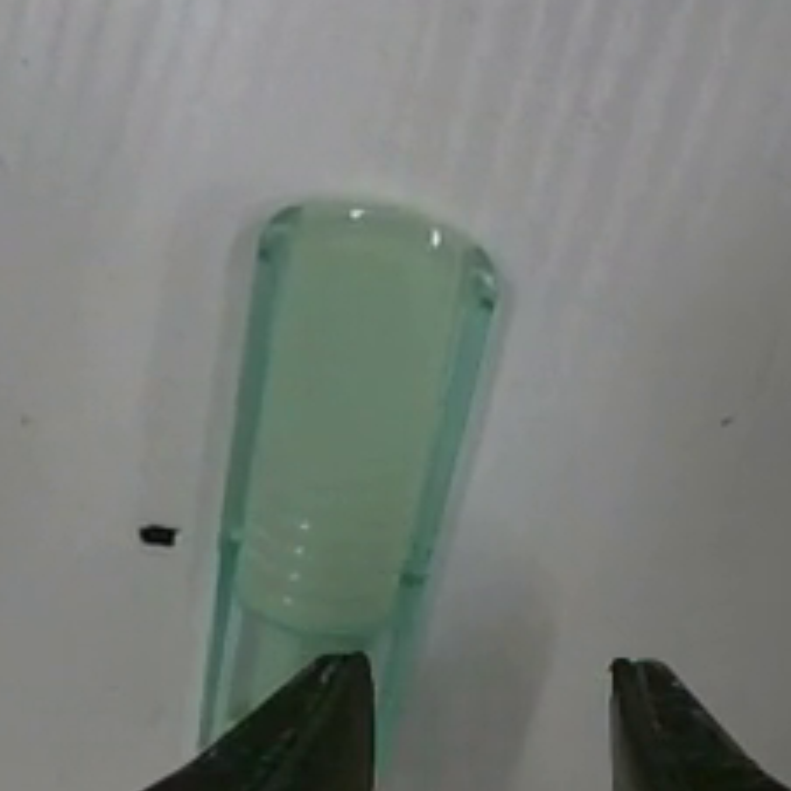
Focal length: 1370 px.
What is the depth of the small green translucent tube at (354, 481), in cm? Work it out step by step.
Actual span ≈ 2.7 cm
Opposite edges: (231, 464), (449, 495)
Apparent span = √((449 − 231)² + (495 − 464)²) = 220 px
Distance = focal length × actual span / apparent span = 1370 × 2.7 / 220 = 16.8 cm
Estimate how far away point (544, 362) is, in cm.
16.6
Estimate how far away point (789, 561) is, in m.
0.174
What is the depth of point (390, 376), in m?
0.161
